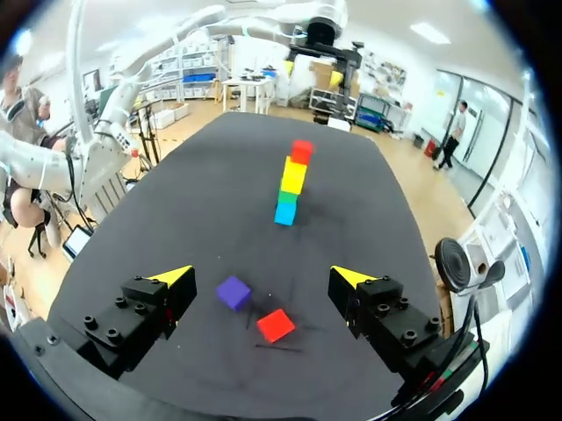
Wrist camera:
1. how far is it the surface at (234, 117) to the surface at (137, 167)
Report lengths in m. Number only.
1.725
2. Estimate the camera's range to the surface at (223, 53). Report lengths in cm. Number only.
317.4
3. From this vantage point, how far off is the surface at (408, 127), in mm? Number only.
3436
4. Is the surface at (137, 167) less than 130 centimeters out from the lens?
No
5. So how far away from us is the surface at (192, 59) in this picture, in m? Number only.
3.174
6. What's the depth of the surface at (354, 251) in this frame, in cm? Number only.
28.6
